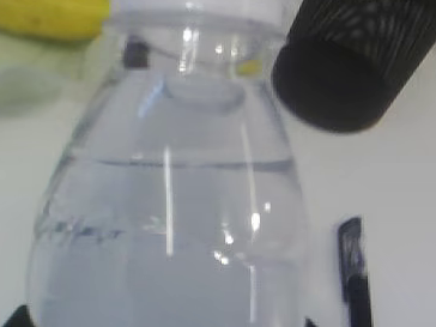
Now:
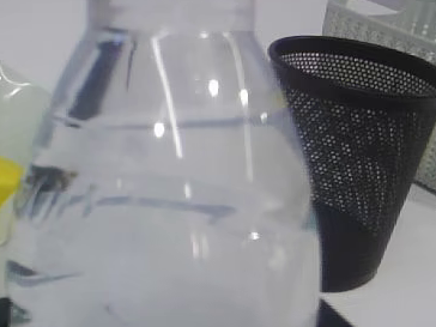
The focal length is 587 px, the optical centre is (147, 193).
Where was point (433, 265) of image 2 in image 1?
[431, 116]
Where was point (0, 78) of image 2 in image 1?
out of view
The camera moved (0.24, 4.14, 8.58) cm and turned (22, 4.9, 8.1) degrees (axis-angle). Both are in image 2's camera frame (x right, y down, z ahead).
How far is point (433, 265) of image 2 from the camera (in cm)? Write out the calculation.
In image 1: (431, 116)
Lens distortion: small
Without the rotation = (431, 116) rotated by (-22, -4.9, -8.1) degrees = (377, 307)
Disparity in x = 377 - 433 = -56 px
Pixels from centre = 377 - 147 = 230 px
Depth = (focal length × move right - pixels from centre × move ahead) / disparity = (587 × 0.24 - 230 × 8.58) / (-56) = (140.88 - 1973.4) / (-56) = -1832.52 / (-56) = 32.7 cm
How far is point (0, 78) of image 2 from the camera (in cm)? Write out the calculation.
In image 1: out of view, so can't triangulate
Depth by eye ≈ 34.6 cm
